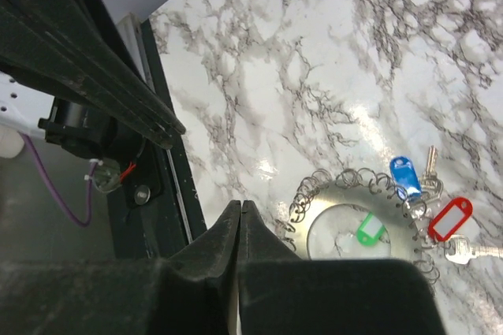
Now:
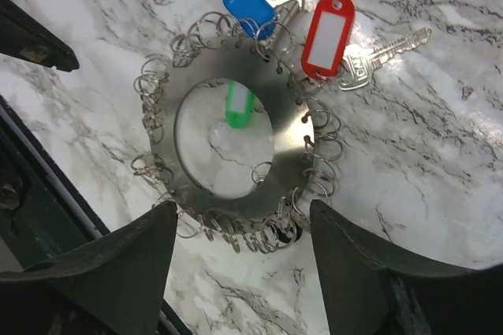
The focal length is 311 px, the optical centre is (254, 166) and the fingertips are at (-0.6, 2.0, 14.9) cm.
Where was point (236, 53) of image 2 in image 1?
[385, 201]
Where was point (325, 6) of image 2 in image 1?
[457, 202]
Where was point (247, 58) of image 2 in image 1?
[391, 208]
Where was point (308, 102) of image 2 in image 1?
[422, 253]
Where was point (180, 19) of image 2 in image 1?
[351, 158]
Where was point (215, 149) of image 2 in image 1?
[337, 247]
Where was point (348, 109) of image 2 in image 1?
[445, 270]
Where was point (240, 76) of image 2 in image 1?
[380, 215]
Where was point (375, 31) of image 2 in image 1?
[480, 234]
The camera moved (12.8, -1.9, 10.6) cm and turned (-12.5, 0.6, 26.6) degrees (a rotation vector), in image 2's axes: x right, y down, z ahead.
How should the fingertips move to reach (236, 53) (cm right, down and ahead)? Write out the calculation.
Match in image 1: (385, 201)
Lens distortion: small
Corrected for the turn = (385, 201) rotated by (12.5, -0.6, -26.6) degrees = (370, 72)
Disparity in x = 370 - 236 = 134 px
Pixels from centre = 370 - 254 = 116 px
Depth = (focal length × move right - pixels from centre × move ahead) / disparity = (311 × 12.8 - 116 × 10.6) / 134 = (3980.8 - 1229.6) / 134 = 2751.2 / 134 = 20.5 cm
Right of the camera = (x - centre x) × depth / focal length = (236 - 254) × 20.5 / 311 = -1.2 cm
Down from the camera = (y - centre y) × depth / focal length = (53 - 166) × 20.5 / 311 = -7.4 cm
From the fingertips = (right, down, depth) - fingertips = (-1.2, -7.4, 20.5) - (-0.6, 2.0, 14.9) = (-0.6, -9.4, 5.6) cm
Would closing now pinch that exact spot? no
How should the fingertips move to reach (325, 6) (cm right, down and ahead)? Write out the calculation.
Match in image 1: (457, 202)
Lens distortion: small
Corrected for the turn = (457, 202) rotated by (12.5, -0.6, -26.6) degrees = (438, 40)
Disparity in x = 438 - 325 = 113 px
Pixels from centre = 438 - 254 = 184 px
Depth = (focal length × move right - pixels from centre × move ahead) / disparity = (311 × 12.8 - 184 × 10.6) / 113 = (3980.8 - 1950.4) / 113 = 2030.4 / 113 = 18.0 cm
Right of the camera = (x - centre x) × depth / focal length = (325 - 254) × 18.0 / 311 = 4.1 cm
Down from the camera = (y - centre y) × depth / focal length = (6 - 166) × 18.0 / 311 = -9.3 cm
From the fingertips = (right, down, depth) - fingertips = (4.1, -9.3, 18.0) - (-0.6, 2.0, 14.9) = (4.7, -11.3, 3.1) cm
Would closing now pinch that exact spot? no
